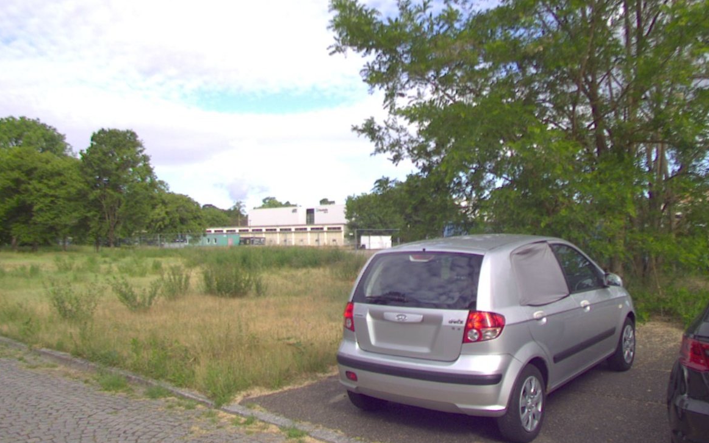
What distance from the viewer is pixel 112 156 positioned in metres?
56.6

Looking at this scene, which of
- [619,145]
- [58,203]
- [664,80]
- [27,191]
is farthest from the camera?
[27,191]

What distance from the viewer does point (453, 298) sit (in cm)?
488

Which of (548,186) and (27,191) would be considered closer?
(548,186)

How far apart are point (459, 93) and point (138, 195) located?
49.1 meters

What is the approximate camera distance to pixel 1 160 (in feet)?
213

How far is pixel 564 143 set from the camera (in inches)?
329

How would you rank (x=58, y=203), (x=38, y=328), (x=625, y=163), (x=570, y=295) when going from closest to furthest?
(x=570, y=295)
(x=38, y=328)
(x=625, y=163)
(x=58, y=203)

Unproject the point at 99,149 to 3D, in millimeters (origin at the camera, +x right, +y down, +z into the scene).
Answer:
(-22654, -6227, 54952)

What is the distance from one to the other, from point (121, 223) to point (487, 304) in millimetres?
55424

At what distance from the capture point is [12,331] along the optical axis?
9.84 m

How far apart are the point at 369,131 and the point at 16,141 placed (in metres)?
82.9

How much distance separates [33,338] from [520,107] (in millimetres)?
7875

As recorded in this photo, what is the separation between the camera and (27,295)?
16.7 m

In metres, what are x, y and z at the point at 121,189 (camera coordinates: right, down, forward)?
(-21.77, -2.92, 57.72)

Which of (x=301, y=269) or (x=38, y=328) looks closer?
(x=38, y=328)

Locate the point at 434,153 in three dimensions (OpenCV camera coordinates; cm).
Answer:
(146, -119, 1105)

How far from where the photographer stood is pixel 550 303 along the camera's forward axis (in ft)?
15.4

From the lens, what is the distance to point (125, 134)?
57.1 meters

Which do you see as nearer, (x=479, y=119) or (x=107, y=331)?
(x=479, y=119)

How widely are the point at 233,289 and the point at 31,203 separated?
56.0m

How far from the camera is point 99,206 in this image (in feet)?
186

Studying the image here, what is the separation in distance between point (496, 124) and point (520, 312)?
4858mm
